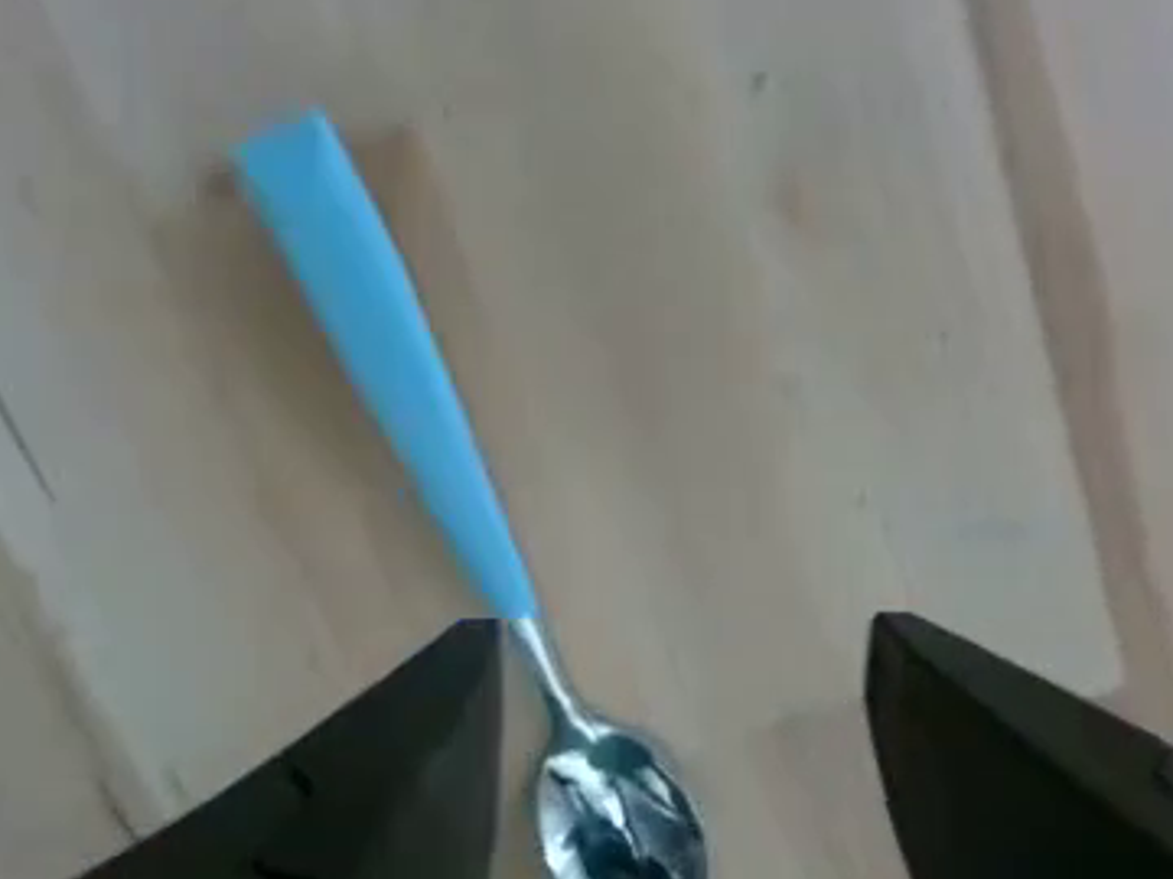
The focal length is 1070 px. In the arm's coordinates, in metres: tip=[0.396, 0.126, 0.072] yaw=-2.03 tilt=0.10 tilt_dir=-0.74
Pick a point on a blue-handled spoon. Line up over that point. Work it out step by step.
Blue-handled spoon: pixel (425, 434)
Going straight down, the gripper lands at: (660, 462)
Offset right in the image ≈ -0.043 m
Offset up in the image ≈ 0.009 m
Image right, in the arm's axes = (cos(yaw), sin(yaw)) = (cos(-2.03), sin(-2.03)) = (-0.443, -0.896)
Image up, in the arm's axes = (-sin(yaw), cos(yaw)) = (0.896, -0.443)
Move = offset right × image right + offset up × image up = -0.043 × (-0.443, -0.896) + 0.009 × (0.896, -0.443) = (0.027, 0.035) m
Target = tip + move = (0.396, 0.126) + (0.027, 0.035) = (0.423, 0.161) m
Length of the move = √(0.027² + 0.035²) = 0.044 m
Lined up to begin with (within 0.02 m)? 0.044 ≥ 0.02, so no
